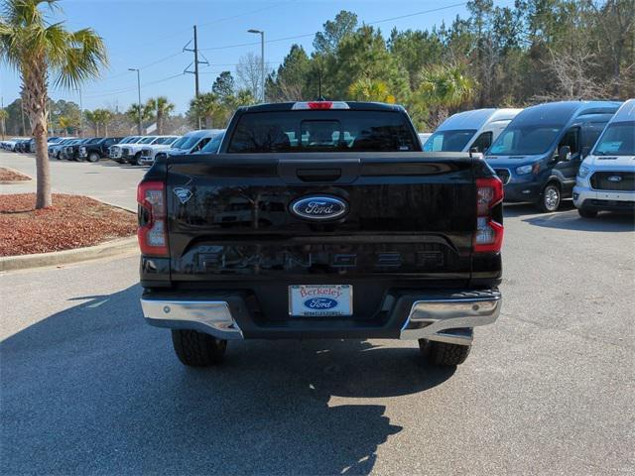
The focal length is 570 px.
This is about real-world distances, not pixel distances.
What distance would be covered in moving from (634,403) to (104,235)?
8351mm

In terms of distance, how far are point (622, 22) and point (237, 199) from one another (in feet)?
140

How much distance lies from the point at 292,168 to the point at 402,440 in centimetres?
169

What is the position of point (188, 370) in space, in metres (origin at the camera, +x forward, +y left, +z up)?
(4.30, 0.97, -1.00)

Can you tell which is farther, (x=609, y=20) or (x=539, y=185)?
(x=609, y=20)

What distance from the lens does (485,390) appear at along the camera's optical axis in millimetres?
3941

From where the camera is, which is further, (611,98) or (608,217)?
(611,98)

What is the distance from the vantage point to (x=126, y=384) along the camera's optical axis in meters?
4.08

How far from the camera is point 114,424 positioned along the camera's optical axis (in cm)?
349

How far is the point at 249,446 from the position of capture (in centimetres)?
323

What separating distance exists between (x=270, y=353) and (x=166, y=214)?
1.80m

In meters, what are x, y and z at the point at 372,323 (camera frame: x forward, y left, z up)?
(3.34, -0.32, -0.50)

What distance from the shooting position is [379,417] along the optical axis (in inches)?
141

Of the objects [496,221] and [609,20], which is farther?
[609,20]

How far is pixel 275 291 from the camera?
3.38 metres

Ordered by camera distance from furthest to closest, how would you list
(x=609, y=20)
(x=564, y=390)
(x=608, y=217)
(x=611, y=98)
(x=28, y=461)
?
(x=609, y=20) → (x=611, y=98) → (x=608, y=217) → (x=564, y=390) → (x=28, y=461)

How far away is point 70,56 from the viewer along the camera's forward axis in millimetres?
11688

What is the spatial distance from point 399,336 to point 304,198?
97cm

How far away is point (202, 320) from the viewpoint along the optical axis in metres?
3.32

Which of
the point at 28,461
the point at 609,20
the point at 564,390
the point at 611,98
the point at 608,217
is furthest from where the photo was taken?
the point at 609,20

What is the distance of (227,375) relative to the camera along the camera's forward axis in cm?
425

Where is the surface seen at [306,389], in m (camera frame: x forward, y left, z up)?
(4.02, 0.08, -1.06)

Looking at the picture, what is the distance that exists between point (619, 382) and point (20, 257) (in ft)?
24.4
